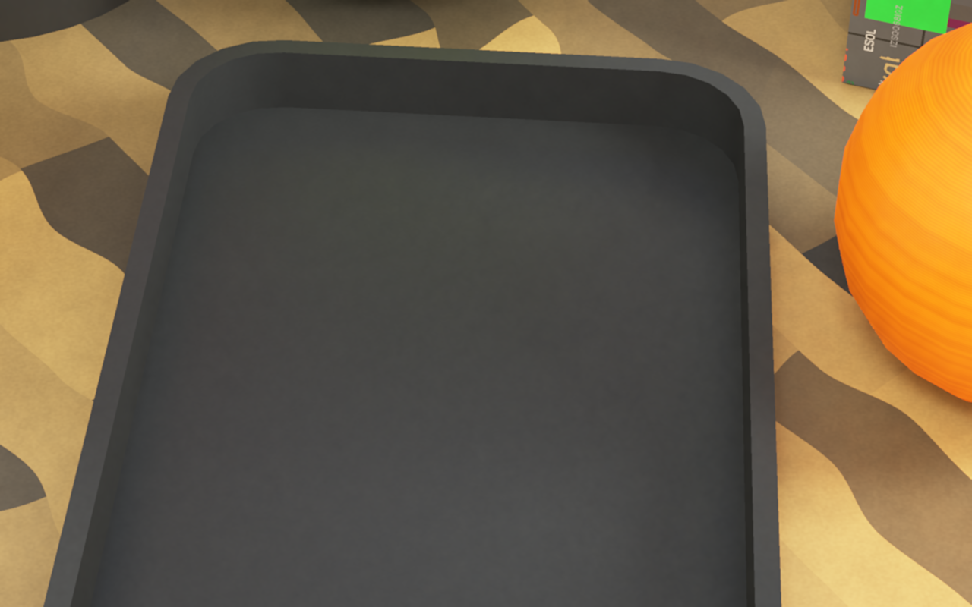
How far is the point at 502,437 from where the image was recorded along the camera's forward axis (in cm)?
47.6

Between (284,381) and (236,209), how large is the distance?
0.050 metres

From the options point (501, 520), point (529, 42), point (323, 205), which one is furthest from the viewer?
point (529, 42)

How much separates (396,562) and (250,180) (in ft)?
0.349

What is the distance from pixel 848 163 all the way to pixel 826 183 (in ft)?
0.211

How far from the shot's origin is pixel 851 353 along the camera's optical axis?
49.9cm

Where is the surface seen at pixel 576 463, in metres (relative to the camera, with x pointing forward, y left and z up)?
(0.472, -0.016, -0.028)

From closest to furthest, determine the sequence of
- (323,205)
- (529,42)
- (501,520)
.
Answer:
1. (501,520)
2. (323,205)
3. (529,42)

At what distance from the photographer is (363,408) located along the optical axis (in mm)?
481

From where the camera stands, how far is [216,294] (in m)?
0.503

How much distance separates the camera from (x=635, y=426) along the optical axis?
0.479 m

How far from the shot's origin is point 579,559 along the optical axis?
45.4 centimetres

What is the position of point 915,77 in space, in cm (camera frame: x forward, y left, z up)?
(46.5, -7.4, 3.9)

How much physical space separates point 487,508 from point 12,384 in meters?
0.092

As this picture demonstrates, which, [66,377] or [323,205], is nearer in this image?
[66,377]

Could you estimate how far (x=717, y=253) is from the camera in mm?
515

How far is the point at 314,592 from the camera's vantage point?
0.447 metres

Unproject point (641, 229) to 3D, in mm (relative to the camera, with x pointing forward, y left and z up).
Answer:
(520, -30, 14)

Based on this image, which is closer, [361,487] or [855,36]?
[361,487]

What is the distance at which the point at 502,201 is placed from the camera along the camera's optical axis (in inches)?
20.70

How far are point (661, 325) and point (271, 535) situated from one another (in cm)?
8.8

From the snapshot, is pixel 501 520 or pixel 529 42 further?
pixel 529 42

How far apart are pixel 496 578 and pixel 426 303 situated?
0.071m
